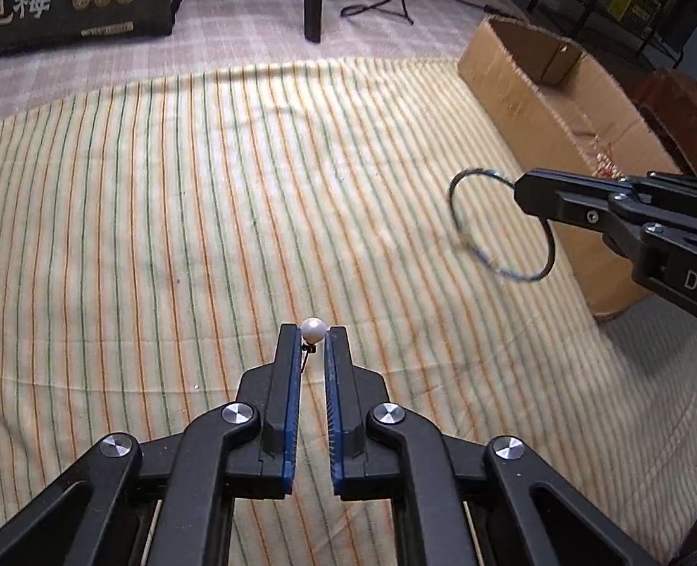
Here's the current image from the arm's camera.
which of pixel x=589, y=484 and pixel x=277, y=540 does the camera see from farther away That's pixel x=589, y=484.
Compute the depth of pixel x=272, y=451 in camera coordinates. About 7.6 cm from the camera.
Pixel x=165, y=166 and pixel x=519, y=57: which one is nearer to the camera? That's pixel x=165, y=166.
